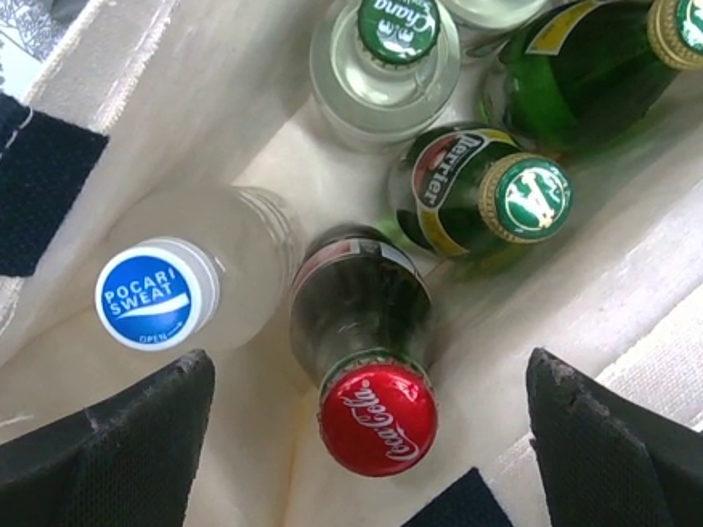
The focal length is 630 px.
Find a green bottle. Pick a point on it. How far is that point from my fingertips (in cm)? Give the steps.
Where the fingertips would meet: at (367, 364), depth: about 14.9 cm
Green bottle: at (581, 74), depth: about 25.2 cm
Forward = object depth - fingertip depth = 25.2 - 14.9 = 10.3 cm
Right of the fingertips: about 8.5 cm
Down from the fingertips: about -10.3 cm
Straight-line distance = sqrt(forward^2 + right^2 + down^2) = sqrt(10.3^2 + 8.5^2 + (-10.3)^2) = 16.9 cm
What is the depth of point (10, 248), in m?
0.14
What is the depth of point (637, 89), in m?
0.24
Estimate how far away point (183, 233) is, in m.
0.20
